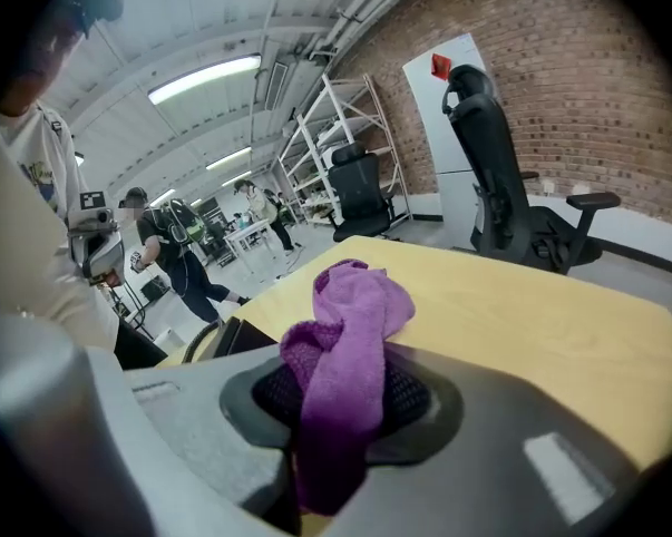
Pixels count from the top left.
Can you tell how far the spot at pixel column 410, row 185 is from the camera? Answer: 75.0in
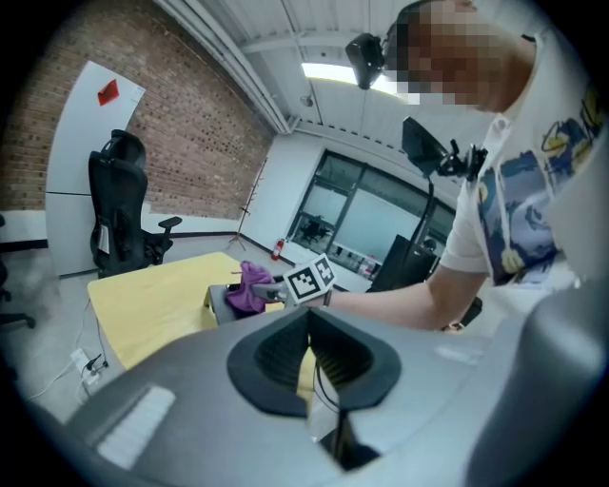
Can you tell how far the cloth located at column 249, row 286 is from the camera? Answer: 13.1in
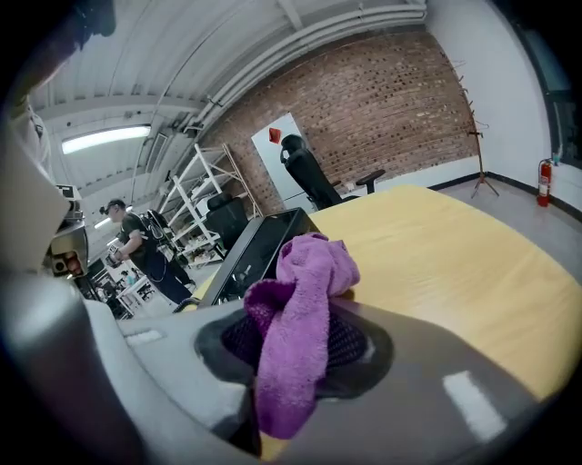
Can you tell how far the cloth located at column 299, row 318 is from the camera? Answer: 2.6in
